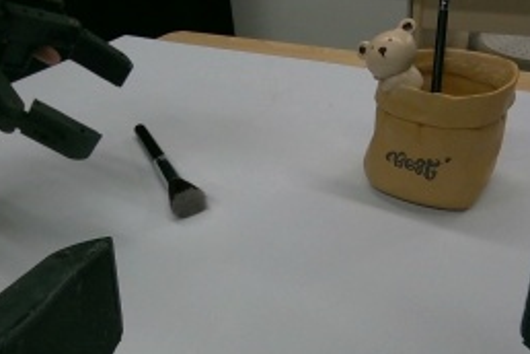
[request] If the camera wanted to lean toward the tan sack-shaped cup, which way would it lean, right or left?
[reply] right
[request] Taking x to grow rightward, would the offset dx = x_object - x_centre for the tan sack-shaped cup be negative or positive?
[reply] positive
